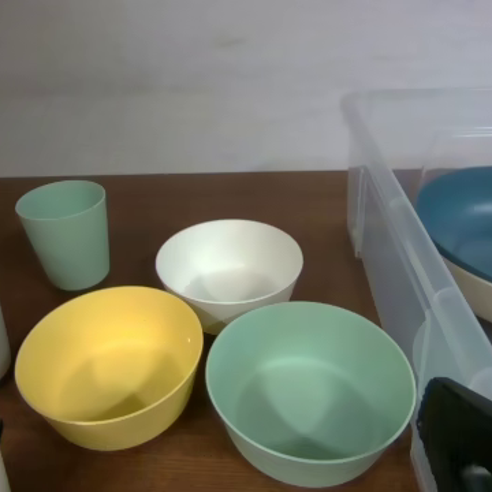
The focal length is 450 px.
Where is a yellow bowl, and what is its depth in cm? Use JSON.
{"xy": [110, 362], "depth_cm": 31.1}
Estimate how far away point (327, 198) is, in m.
0.546
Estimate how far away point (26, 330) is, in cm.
37.4
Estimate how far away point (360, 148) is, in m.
0.356
